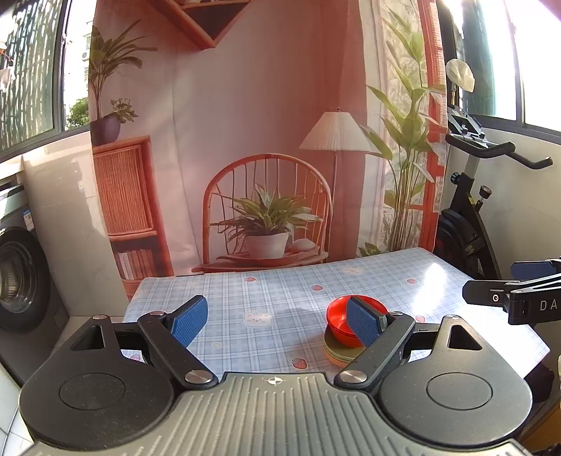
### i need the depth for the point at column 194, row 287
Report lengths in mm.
700 mm

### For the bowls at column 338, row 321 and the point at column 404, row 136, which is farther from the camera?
the point at column 404, row 136

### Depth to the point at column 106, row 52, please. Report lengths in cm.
54.2 cm

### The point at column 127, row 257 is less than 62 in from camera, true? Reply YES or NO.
YES

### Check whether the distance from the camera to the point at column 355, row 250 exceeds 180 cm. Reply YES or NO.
NO

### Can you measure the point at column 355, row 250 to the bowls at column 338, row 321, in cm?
56.0 cm

